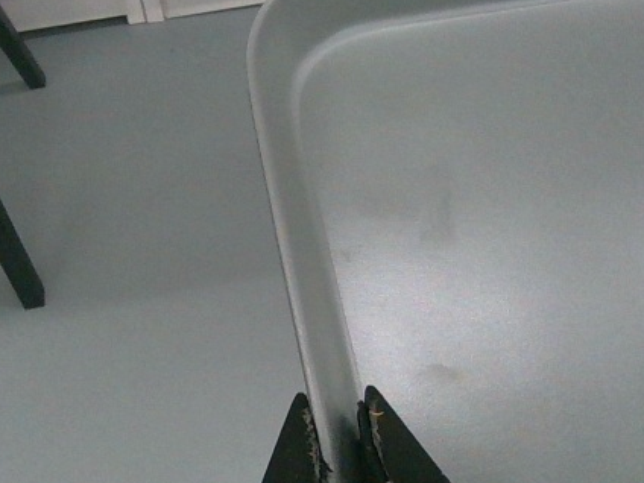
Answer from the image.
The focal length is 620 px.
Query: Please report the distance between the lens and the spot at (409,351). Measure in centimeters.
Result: 11.1 centimeters
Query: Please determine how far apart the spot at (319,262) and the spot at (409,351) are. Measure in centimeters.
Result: 2.4 centimeters
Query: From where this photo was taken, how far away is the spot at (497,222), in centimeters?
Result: 12.5 centimeters
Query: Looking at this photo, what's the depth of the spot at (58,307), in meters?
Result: 1.041 meters
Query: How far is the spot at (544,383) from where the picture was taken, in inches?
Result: 4.3 inches
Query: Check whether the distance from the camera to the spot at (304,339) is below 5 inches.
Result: yep
